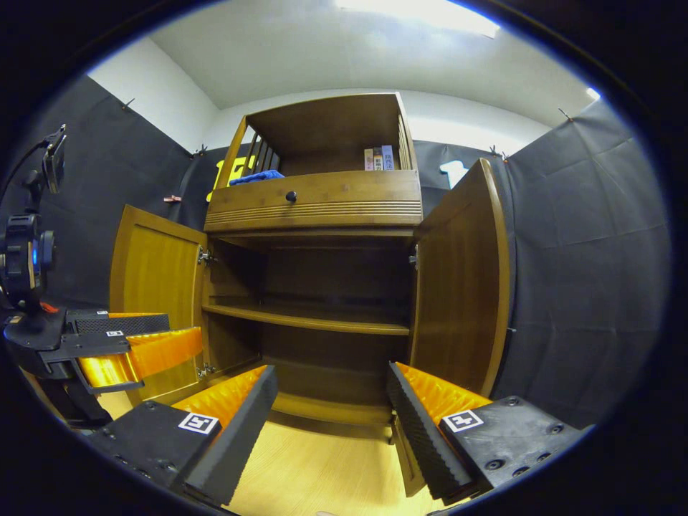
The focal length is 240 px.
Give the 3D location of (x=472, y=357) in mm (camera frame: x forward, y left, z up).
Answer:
(167, -119, -102)

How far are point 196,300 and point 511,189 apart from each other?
1489 millimetres

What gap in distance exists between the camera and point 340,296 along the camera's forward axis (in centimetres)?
84.2

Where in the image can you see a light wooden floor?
(314, 474)

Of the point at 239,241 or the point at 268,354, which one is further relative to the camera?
the point at 268,354

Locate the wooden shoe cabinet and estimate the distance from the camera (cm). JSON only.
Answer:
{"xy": [314, 208], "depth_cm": 50.6}

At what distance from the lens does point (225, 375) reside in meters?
0.59

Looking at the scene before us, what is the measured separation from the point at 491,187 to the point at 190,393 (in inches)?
31.64

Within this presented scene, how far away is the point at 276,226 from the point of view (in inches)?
20.27

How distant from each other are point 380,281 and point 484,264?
66.1cm

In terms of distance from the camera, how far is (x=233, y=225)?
0.54 metres

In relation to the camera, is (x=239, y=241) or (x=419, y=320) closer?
(x=419, y=320)

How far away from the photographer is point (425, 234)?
0.38 m

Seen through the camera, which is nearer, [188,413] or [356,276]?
[188,413]

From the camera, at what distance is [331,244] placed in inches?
25.92

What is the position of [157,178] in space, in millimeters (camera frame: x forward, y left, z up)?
(876, 1013, 508)

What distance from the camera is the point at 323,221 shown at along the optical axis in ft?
1.62

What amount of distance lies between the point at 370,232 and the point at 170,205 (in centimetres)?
117.7

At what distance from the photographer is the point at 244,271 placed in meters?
0.77

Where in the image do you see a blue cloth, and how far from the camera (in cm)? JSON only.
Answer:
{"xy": [255, 176], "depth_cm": 60.7}
